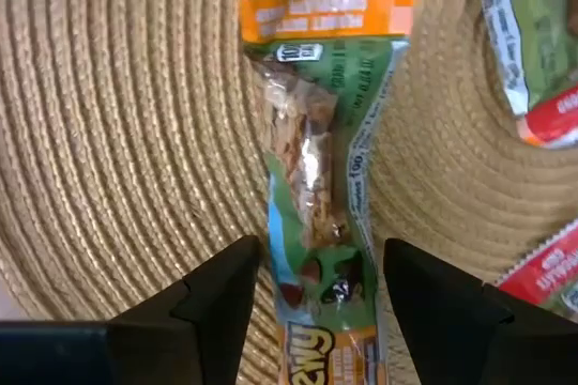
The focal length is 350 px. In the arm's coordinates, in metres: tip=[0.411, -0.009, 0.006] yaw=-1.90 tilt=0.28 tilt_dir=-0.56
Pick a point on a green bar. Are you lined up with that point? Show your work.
Green bar: pixel (320, 203)
Going straight down, the gripper lands at: (327, 255)
Gap right in the picture ≈ -0.005 m
Gap up in the picture ≈ 0.018 m
Picture right, in the arm's axes = (cos(yaw), sin(yaw)) = (cos(-1.90), sin(-1.90)) = (-0.323, -0.946)
Picture up, in the arm's axes = (-sin(yaw), cos(yaw)) = (0.946, -0.323)
Move = gap right × picture right + gap up × picture up = -0.005 × (-0.323, -0.946) + 0.018 × (0.946, -0.323) = (0.019, -0.001) m
Target = tip + move = (0.411, -0.009) + (0.019, -0.001) = (0.430, -0.010) m
Length of the move = √(0.019² + (-0.001)²) = 0.019 m
Lined up (within 0.02 m)? 0.019 < 0.02, so yes
